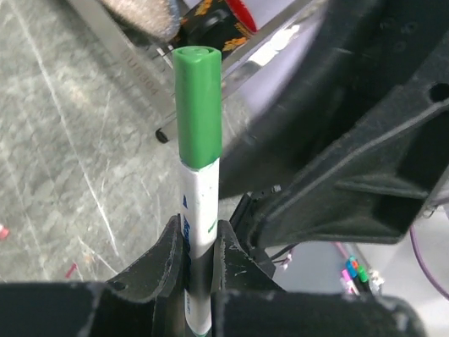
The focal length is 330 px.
**Depth of the green cap seen at x=196, y=63 from the viewer? Use a full sentence.**
From the viewpoint of this photo, the green cap seen at x=196, y=63 is 78 mm away.

**The green cap seen at x=196, y=63 length? Use a full sentence.**
The longest side of the green cap seen at x=196, y=63 is approximately 32 mm.

**How wide does the green cap seen at x=196, y=63 measure? Use a full sentence.**
The estimated width of the green cap seen at x=196, y=63 is 12 mm.

